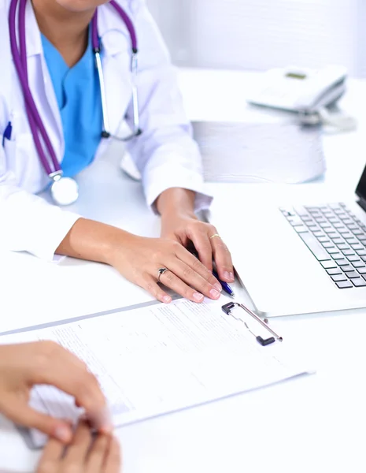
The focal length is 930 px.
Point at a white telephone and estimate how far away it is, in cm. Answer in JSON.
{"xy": [305, 93], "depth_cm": 199.2}
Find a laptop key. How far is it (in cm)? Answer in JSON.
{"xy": [315, 247], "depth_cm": 142.2}
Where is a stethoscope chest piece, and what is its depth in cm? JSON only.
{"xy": [64, 191], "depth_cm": 156.2}
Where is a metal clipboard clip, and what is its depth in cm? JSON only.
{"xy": [257, 319], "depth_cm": 127.1}
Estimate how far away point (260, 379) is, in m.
1.175
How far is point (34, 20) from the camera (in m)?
1.518
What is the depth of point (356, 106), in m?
2.082
